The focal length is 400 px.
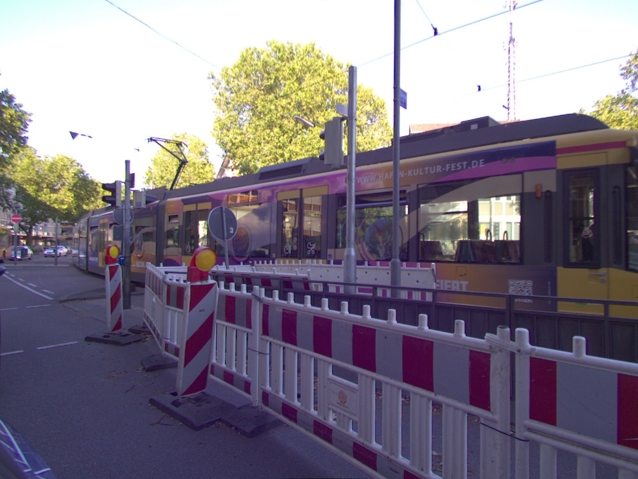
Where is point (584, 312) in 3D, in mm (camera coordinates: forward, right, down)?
(5033, 3388, 905)

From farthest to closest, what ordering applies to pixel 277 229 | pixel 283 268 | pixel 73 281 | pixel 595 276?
pixel 73 281 → pixel 277 229 → pixel 283 268 → pixel 595 276

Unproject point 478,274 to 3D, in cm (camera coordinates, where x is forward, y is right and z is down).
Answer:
(581, 234, 50)

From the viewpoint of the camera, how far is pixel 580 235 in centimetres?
515

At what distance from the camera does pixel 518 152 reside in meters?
5.56

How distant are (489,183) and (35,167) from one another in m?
75.8

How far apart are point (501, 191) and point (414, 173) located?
1388mm

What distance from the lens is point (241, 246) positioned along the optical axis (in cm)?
973

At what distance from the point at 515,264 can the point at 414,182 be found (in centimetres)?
200

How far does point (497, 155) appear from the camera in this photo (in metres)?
5.67

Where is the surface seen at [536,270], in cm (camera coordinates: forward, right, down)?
(537, 296, 42)

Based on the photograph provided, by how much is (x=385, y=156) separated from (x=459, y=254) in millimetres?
2120

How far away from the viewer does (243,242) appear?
9.68 metres

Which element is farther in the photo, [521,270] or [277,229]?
[277,229]

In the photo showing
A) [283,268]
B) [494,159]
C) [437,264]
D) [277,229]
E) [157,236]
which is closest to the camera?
[494,159]

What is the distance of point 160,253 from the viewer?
41.4 ft

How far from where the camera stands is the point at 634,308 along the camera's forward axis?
15.9ft

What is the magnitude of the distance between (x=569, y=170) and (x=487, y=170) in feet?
3.39

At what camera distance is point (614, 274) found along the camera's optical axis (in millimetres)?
4928

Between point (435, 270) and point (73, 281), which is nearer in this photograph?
point (435, 270)

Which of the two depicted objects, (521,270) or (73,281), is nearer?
(521,270)

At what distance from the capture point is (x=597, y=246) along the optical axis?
218 inches

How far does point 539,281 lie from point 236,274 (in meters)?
5.44
